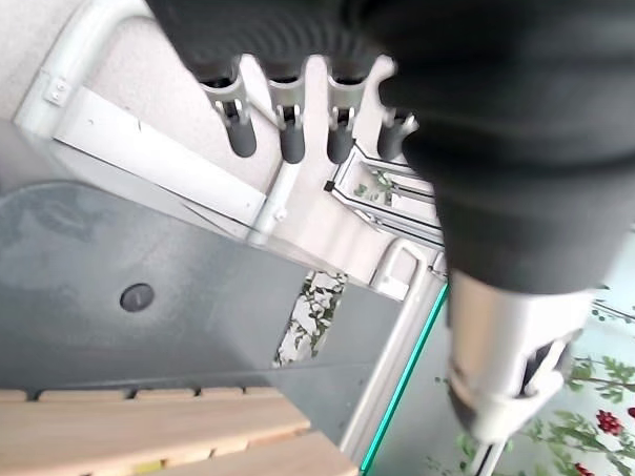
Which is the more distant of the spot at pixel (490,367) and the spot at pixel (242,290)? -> The spot at pixel (242,290).
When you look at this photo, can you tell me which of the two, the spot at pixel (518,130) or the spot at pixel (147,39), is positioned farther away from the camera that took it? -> The spot at pixel (147,39).
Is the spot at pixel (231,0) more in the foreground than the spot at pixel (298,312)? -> Yes.
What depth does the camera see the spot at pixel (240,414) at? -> About 12.4 inches.
